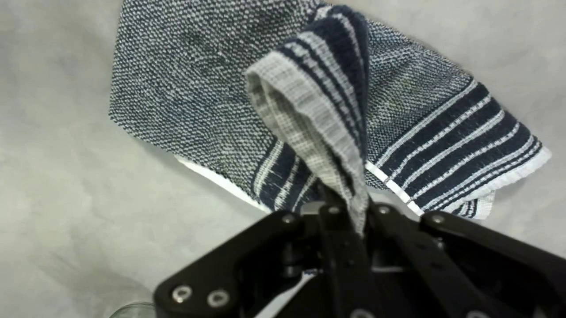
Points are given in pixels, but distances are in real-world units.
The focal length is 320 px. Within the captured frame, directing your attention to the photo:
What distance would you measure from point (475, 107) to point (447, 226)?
24.1 cm

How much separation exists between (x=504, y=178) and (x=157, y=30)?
1.138ft

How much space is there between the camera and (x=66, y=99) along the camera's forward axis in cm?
29.1

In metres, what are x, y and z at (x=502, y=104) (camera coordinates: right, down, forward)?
(0.231, -0.058, 0.342)

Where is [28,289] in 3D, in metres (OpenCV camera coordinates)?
(-0.277, 0.142, 0.354)

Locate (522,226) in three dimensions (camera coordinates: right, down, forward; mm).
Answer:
(295, 82, 402)

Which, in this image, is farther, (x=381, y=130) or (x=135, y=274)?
(x=135, y=274)

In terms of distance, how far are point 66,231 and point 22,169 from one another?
7.4 centimetres

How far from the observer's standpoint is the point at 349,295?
7.5cm

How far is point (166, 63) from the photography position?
26.9 centimetres

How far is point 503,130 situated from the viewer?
1.013 feet

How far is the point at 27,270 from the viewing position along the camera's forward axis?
1.134 ft

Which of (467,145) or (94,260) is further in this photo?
(94,260)

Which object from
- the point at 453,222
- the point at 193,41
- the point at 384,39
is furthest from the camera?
the point at 384,39

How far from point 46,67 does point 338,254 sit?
0.308 m

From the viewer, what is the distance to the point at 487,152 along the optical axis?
31.6cm

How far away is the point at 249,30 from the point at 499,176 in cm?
27.6

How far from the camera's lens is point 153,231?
1.139 feet

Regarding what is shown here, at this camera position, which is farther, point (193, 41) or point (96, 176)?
point (96, 176)

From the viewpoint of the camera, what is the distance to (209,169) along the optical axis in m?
0.296

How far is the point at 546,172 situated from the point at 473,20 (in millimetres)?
208

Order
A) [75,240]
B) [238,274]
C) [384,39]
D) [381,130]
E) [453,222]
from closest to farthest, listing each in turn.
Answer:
1. [238,274]
2. [453,222]
3. [384,39]
4. [381,130]
5. [75,240]

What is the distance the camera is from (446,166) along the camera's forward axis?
322 mm
